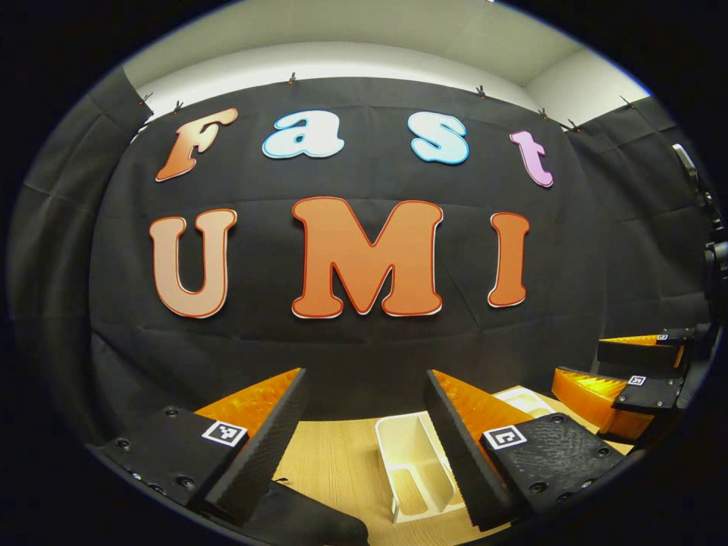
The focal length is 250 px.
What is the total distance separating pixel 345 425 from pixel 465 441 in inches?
25.72

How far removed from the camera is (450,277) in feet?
1.867

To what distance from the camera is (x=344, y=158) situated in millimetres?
534

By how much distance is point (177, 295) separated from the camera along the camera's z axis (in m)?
0.493

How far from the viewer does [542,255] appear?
587 mm

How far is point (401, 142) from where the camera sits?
55.1 centimetres

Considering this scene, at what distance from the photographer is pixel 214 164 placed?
1.654 ft

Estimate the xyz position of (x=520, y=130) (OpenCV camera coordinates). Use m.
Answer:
(0.543, -0.571, 0.572)

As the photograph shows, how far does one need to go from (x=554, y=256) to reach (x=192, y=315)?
3.479ft

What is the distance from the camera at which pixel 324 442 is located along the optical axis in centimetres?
47.0

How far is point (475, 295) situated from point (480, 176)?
1.226 ft

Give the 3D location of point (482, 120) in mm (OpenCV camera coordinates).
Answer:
(383, -568, 569)

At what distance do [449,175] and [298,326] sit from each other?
57.2 centimetres

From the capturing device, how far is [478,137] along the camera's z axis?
0.570 meters

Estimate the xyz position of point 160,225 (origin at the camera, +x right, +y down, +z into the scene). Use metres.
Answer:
(-0.564, -0.155, 0.484)

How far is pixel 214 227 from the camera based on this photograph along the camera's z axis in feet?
1.639

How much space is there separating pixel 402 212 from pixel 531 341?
22.80 inches

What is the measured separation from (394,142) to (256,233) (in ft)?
1.425
